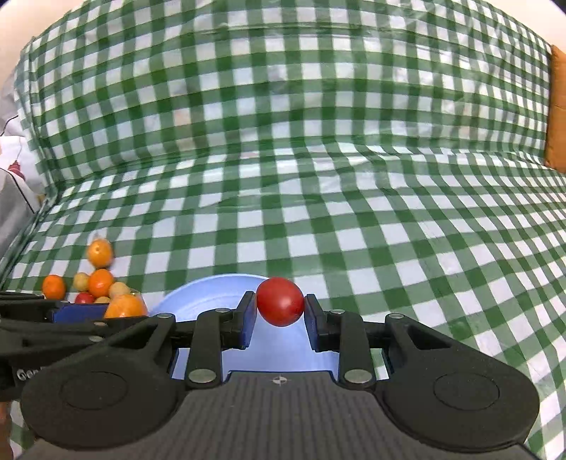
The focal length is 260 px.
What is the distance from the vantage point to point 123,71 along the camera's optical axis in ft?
1.141

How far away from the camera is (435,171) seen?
412 mm

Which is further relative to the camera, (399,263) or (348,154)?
(348,154)

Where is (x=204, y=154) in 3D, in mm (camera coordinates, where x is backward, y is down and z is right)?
(-474, -158, -147)

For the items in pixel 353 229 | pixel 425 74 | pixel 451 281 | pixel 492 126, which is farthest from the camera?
pixel 492 126

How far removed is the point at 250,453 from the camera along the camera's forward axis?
0.034 meters

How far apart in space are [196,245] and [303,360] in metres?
0.198

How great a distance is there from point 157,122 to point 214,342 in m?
0.480

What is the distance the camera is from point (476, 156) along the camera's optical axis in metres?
0.448

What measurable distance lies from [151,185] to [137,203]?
0.047m

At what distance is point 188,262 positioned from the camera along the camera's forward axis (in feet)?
1.019

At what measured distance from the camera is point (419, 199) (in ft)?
1.222

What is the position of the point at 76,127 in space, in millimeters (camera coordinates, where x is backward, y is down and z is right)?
(-387, -226, -424)

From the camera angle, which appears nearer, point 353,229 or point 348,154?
point 353,229

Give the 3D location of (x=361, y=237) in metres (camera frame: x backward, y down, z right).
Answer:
(-0.323, 0.001, 0.102)

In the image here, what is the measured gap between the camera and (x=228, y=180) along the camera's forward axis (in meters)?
0.415

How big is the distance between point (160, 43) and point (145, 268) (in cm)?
38.4

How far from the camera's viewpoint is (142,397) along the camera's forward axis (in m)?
0.044

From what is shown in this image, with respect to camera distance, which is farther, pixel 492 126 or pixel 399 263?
pixel 492 126

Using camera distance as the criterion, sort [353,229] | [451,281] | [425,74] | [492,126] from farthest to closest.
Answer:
[492,126]
[425,74]
[353,229]
[451,281]

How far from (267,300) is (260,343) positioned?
11.7 cm

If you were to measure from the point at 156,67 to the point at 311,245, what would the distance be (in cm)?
40.5

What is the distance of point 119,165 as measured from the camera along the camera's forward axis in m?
0.459
